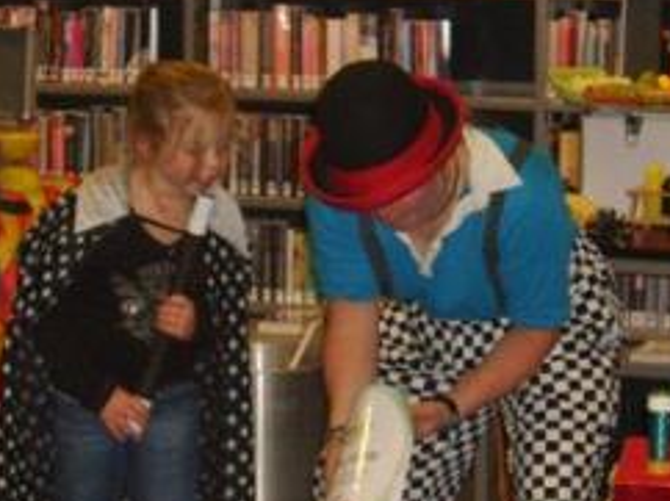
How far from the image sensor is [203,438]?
488 cm

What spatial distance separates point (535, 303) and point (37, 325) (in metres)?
0.93

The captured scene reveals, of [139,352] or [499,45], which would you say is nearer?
[139,352]

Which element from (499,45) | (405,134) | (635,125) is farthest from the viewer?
(499,45)

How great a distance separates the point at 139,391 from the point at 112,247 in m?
0.26

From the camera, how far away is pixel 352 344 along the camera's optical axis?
4669 mm

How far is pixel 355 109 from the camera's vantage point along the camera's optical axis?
4277 millimetres

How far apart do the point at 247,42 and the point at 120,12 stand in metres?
0.45

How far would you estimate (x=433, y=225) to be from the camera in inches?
178

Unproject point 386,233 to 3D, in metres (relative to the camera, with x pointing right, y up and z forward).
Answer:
(0.09, 0.03, 4.60)

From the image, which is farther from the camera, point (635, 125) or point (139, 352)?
point (635, 125)

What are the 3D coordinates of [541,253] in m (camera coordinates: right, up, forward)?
(0.35, 0.00, 4.53)

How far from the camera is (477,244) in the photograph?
455 centimetres

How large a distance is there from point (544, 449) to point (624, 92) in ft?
7.80

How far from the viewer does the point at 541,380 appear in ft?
15.3

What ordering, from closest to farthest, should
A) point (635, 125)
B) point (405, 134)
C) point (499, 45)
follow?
point (405, 134) < point (635, 125) < point (499, 45)

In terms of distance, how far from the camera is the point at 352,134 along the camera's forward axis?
4.28 meters

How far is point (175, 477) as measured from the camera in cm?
484

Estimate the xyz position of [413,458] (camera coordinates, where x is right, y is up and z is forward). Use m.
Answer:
(0.15, -0.39, 4.92)

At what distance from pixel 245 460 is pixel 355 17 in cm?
345

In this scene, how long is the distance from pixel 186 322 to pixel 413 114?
667mm

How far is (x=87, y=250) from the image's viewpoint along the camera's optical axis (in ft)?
15.6

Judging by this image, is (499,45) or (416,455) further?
(499,45)
